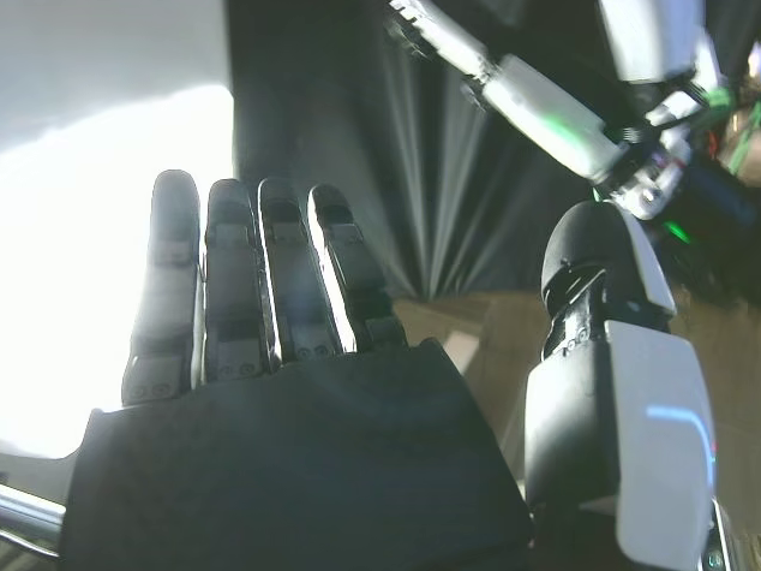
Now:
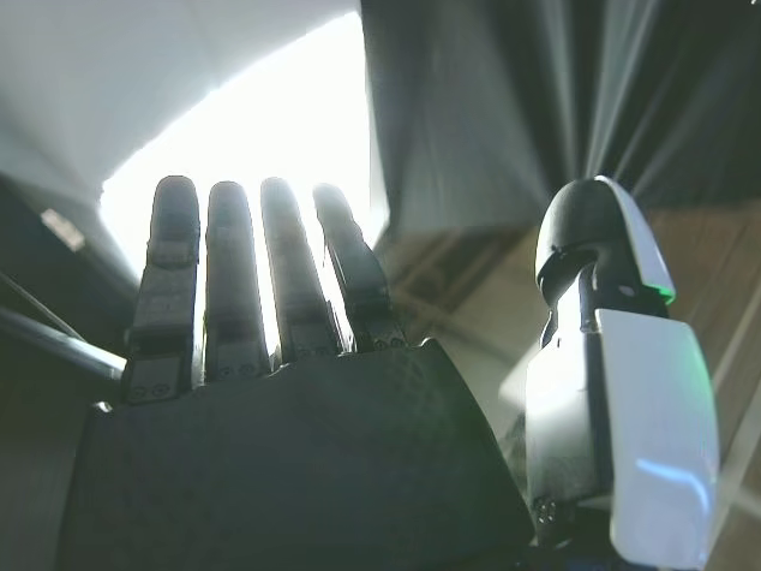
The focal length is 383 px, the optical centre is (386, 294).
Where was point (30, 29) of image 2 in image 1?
out of view
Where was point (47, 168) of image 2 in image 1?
out of view
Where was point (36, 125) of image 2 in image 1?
out of view
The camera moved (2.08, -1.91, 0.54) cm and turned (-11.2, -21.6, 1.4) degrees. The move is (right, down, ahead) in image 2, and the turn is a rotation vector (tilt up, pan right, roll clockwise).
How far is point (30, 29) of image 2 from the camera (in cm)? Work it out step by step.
Same point in image 1: out of view, so can't triangulate
Depth by eye ≈ 40.9 cm
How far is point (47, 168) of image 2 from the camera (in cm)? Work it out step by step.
Same point in image 1: out of view, so can't triangulate
Depth by eye ≈ 46.4 cm
